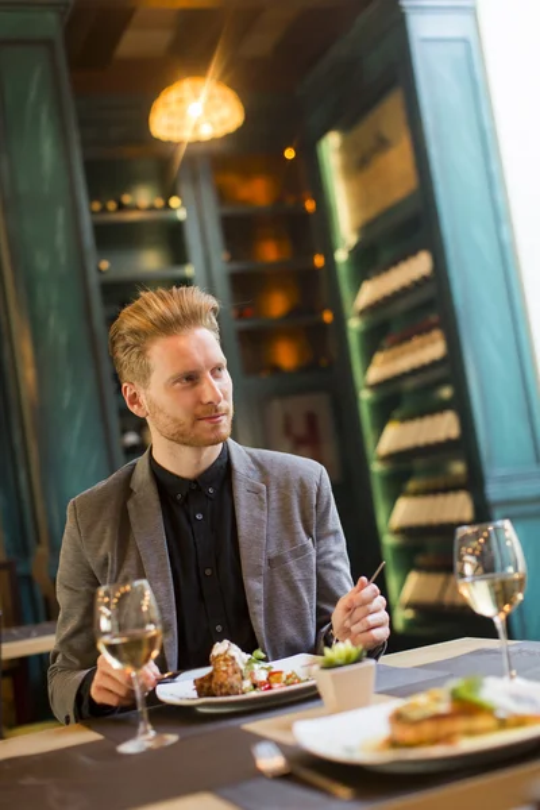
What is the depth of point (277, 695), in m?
1.55
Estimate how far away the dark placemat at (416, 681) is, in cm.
156.4
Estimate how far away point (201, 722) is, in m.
1.54
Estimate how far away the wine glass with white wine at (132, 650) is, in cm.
135.8
